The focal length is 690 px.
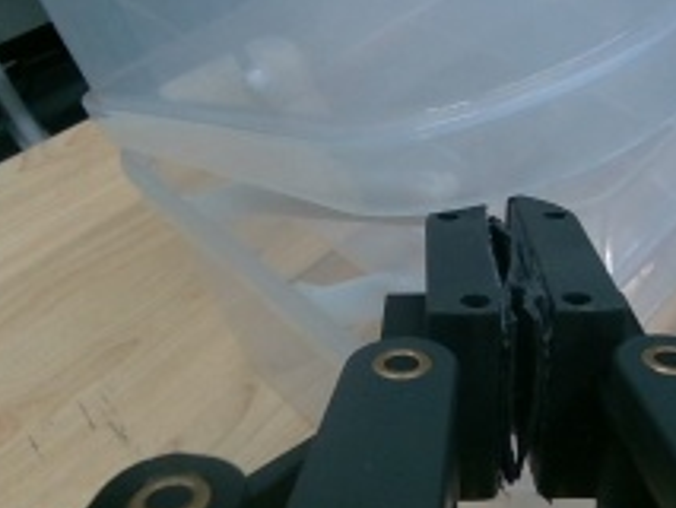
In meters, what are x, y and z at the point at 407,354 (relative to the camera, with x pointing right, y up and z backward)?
(0.008, -0.011, -0.079)

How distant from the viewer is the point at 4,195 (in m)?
0.408

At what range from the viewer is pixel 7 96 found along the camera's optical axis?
64.05 inches

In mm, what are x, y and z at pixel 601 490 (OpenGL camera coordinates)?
(33, -29, -81)

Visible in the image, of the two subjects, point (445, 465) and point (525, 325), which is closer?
point (445, 465)

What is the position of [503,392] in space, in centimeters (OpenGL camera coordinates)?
(2.1, -1.8, -8.7)

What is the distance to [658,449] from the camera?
61mm

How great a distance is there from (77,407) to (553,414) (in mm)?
248

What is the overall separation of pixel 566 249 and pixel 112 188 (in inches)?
13.30

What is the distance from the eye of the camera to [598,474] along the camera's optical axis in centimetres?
8.2

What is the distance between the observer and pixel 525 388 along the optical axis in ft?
0.297

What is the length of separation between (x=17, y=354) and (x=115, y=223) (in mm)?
82

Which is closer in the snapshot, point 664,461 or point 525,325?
point 664,461

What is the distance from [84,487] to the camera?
0.263 metres

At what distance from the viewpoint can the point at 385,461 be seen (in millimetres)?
62

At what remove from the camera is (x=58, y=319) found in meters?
0.330

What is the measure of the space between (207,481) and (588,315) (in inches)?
1.81

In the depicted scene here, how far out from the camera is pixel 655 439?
6.2 cm

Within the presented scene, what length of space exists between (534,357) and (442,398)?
0.023 m

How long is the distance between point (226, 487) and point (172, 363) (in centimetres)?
24.1
